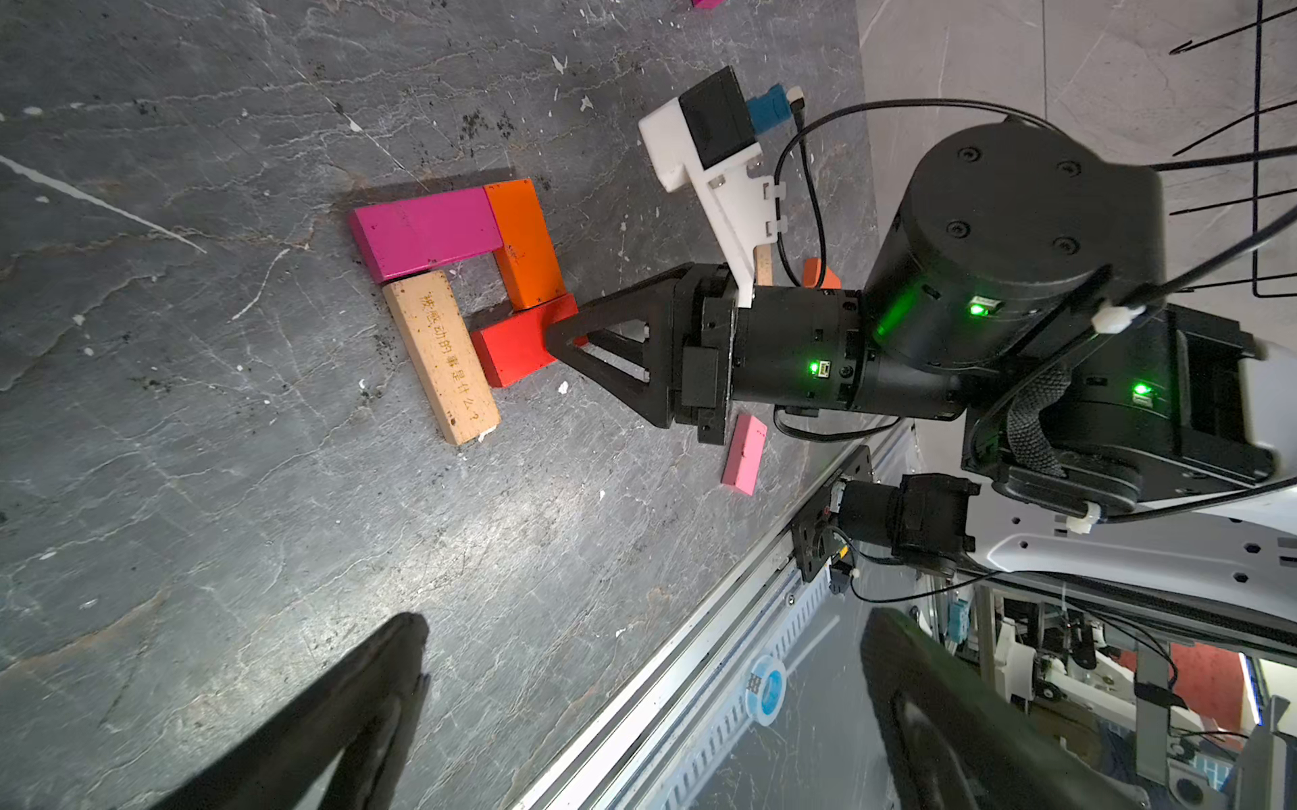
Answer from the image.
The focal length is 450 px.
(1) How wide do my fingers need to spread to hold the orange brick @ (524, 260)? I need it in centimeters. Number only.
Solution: 3.0
